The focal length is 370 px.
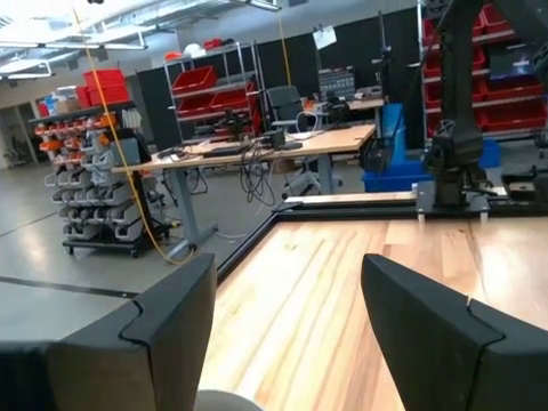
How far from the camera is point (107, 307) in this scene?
234.8cm

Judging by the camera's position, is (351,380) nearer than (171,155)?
Yes

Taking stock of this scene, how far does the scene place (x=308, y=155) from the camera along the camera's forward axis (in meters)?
2.215

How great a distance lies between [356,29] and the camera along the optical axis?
183.24 inches

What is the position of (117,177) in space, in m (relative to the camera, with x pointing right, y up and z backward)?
(-1.275, 0.227, -2.941)

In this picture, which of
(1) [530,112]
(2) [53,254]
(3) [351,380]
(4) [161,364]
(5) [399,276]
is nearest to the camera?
(4) [161,364]

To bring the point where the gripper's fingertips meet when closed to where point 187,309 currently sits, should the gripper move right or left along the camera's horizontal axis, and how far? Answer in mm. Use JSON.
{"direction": "left", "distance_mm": 24}

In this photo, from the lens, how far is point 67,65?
18.577 ft

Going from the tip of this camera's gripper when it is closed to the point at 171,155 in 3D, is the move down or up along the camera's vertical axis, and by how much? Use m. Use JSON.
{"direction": "up", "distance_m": 0.398}

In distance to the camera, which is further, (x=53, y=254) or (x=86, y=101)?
(x=53, y=254)

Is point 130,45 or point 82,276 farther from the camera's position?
point 130,45

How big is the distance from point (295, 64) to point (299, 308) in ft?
16.350

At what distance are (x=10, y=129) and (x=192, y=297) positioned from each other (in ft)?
23.215

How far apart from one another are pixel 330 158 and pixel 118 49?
15.318 ft

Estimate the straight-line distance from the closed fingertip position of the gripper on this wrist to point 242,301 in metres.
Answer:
0.464

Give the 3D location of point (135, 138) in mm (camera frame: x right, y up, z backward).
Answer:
(-1042, 501, -2729)

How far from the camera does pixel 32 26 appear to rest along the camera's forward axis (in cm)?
522.4

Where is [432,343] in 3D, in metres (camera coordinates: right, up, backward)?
(0.031, -0.027, -0.072)

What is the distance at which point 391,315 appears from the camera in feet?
0.292

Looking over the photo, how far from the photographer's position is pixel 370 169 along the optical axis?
8.067 feet

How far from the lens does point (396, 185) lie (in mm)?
2346

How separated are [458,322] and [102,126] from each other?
10.045 feet

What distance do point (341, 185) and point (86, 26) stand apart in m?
4.640

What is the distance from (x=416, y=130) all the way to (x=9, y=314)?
442.6 centimetres

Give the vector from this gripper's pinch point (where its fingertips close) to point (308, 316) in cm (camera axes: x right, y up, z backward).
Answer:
(4.1, -12.8, -38.4)

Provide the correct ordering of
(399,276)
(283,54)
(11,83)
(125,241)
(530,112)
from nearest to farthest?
1. (399,276)
2. (125,241)
3. (530,112)
4. (283,54)
5. (11,83)

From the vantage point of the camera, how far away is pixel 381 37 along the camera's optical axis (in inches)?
178.96
